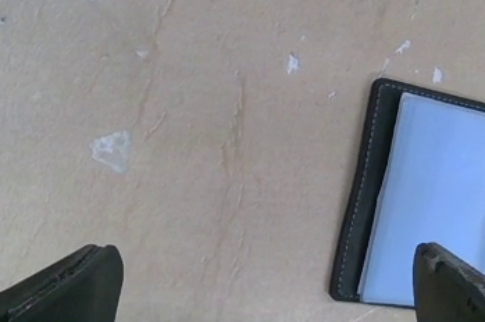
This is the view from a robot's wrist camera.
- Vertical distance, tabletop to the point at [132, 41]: 0.00 m.
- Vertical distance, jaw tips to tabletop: 0.11 m.
